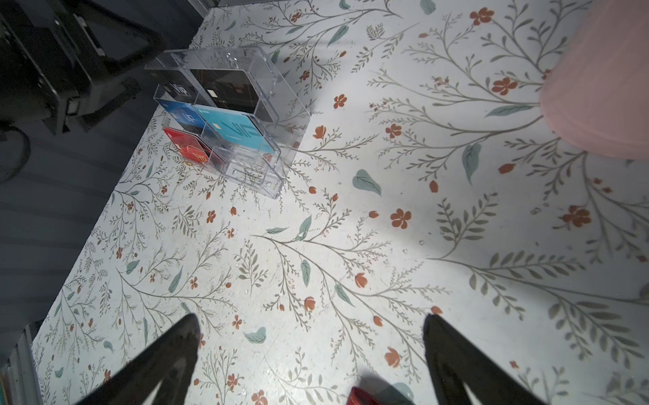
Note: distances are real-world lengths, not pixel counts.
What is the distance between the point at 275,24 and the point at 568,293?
433mm

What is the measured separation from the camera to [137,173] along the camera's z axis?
1.375ft

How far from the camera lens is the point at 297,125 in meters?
0.256

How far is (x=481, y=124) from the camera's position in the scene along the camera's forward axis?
0.188 m

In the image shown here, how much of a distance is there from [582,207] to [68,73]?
1.231 ft

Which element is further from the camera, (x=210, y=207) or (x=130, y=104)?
(x=130, y=104)

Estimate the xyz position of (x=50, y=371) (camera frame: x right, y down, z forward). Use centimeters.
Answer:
(-42.8, 26.8, 37.1)

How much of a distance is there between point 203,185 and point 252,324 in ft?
0.631

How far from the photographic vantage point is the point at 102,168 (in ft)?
1.532

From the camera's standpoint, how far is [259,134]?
0.225 m

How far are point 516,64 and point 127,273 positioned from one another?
0.526m

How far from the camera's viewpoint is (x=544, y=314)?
0.143 m

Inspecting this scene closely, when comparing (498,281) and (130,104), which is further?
(130,104)

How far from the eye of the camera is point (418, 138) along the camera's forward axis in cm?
20.8

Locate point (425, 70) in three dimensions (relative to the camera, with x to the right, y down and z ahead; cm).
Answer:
(11.1, -11.7, 22.3)

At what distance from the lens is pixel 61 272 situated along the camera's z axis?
47.1 centimetres
